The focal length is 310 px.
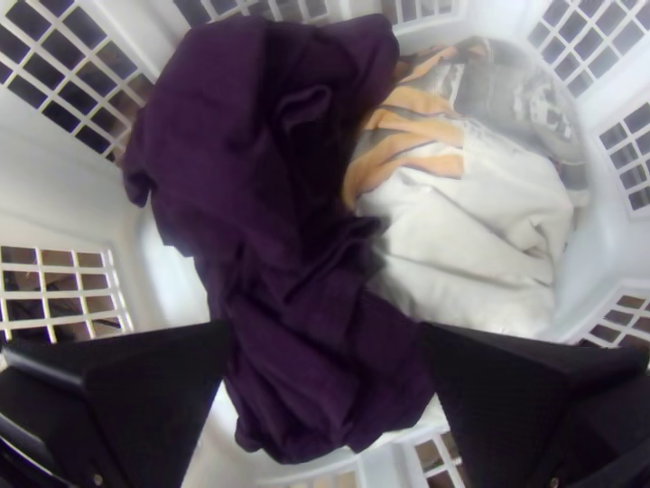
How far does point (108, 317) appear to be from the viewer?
0.671 feet

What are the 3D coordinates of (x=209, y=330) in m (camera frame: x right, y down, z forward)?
(-0.036, 0.027, 0.090)

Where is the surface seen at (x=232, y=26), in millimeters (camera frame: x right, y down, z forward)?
(-53, -124, 140)

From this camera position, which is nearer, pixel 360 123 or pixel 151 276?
pixel 360 123

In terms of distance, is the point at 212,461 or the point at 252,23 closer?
the point at 252,23

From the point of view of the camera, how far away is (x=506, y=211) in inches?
6.47

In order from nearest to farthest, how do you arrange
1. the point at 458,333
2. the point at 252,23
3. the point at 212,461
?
the point at 458,333
the point at 252,23
the point at 212,461

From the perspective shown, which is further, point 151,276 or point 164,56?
point 151,276

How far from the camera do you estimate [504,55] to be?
6.93 inches

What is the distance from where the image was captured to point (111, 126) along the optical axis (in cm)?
19.3

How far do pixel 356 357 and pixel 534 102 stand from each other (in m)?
0.208

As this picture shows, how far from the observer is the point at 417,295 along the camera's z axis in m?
0.182

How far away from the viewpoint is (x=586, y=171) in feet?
0.545

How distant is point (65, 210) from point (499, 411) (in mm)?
292

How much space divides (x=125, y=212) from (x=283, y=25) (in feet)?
0.674

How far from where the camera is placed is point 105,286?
0.214 meters

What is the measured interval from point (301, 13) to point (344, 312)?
0.215 meters

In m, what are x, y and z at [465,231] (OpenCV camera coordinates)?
(0.082, -0.007, 0.170)

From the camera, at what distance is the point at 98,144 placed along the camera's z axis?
0.659ft

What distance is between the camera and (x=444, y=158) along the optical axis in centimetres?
17.2

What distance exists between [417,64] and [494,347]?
0.199 meters

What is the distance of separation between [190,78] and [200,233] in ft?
0.290

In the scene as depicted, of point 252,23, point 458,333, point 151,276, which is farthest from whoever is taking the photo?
point 151,276
